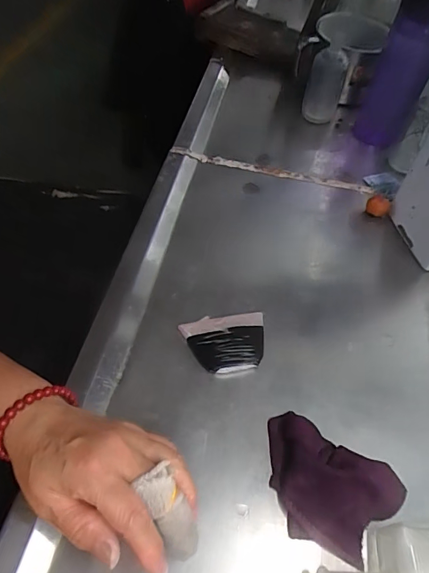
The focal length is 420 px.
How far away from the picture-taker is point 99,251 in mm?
1000

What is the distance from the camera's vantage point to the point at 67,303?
1.048m

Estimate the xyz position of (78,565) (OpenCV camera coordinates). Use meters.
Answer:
(-0.099, 0.203, 0.304)

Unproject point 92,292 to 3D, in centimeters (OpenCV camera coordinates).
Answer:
(-30.3, 1.4, 103.2)

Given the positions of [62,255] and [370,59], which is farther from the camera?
[62,255]

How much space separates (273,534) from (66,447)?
0.585 feet

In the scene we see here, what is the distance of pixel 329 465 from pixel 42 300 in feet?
2.993

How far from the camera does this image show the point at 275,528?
13.05 inches

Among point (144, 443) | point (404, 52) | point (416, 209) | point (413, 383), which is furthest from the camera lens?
point (413, 383)

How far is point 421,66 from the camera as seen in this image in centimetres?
55.9

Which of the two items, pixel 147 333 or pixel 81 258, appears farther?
pixel 81 258

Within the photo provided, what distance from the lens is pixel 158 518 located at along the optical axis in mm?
269

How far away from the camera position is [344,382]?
2.282 feet

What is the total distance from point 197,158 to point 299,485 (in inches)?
17.41

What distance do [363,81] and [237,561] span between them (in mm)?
668

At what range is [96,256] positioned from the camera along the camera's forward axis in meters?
1.005

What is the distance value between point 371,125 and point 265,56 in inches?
10.23

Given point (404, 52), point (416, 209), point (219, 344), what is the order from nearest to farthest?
point (219, 344)
point (416, 209)
point (404, 52)

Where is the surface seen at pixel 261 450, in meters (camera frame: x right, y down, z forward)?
(0.040, 0.141, 0.358)

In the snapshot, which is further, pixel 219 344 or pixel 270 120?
pixel 270 120

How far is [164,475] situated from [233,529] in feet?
0.314

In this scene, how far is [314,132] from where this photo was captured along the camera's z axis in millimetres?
688

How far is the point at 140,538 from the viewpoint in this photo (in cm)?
25.4
